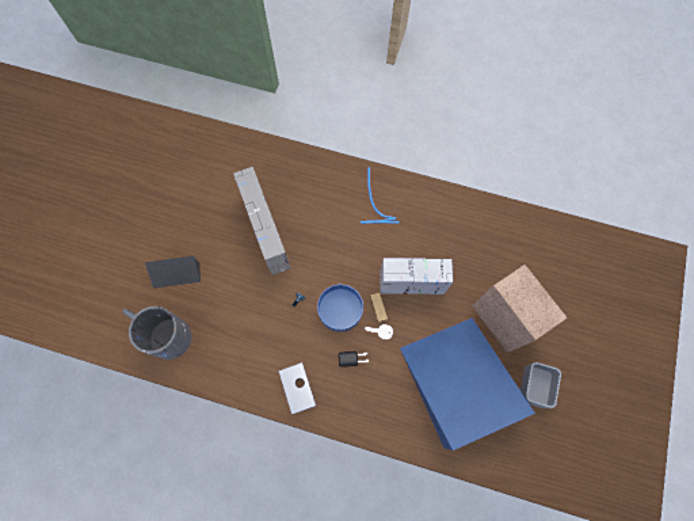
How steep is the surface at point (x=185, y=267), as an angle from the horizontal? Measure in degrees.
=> 47 degrees
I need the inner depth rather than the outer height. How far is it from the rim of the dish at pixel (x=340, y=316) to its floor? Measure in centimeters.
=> 2.9 centimeters
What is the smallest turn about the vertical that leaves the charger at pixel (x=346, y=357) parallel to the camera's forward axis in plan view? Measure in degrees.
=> 85 degrees
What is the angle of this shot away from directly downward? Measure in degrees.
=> 18 degrees
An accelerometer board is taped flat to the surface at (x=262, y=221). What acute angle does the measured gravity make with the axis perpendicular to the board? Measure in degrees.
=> 0 degrees
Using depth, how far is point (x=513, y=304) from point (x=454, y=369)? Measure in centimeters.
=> 17.1 centimeters
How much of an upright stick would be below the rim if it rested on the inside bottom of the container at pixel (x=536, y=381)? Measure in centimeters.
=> 3.6 centimeters
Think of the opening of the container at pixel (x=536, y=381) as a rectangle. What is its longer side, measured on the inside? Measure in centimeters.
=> 6.6 centimeters
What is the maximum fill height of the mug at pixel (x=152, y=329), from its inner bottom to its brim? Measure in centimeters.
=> 9.2 centimeters
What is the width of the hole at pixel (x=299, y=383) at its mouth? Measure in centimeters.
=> 1.8 centimeters
